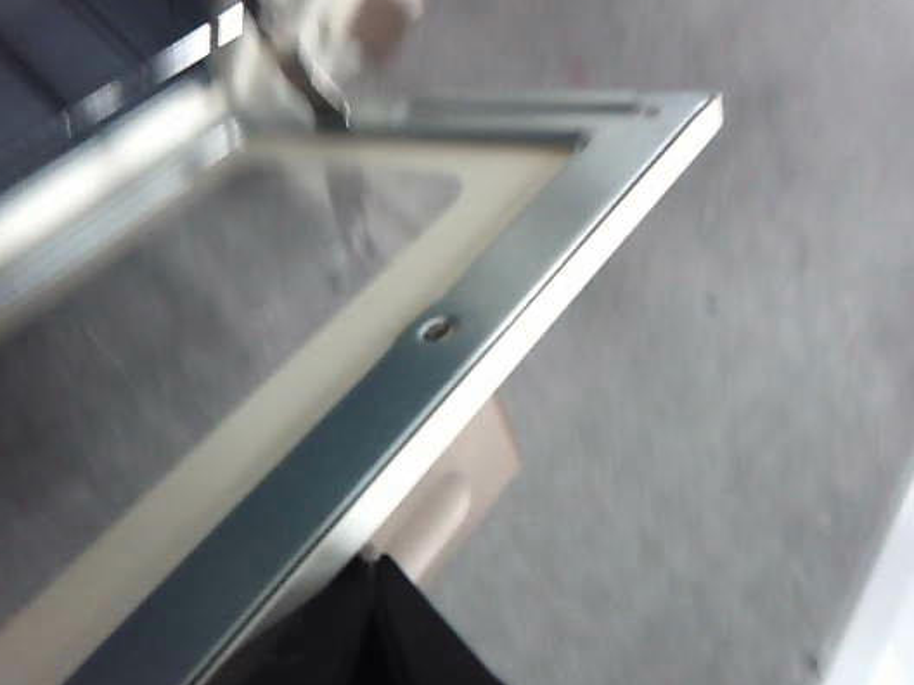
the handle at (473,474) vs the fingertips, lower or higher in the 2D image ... higher
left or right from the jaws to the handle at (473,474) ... right
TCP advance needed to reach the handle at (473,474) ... 5 cm
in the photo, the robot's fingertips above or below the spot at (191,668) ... above
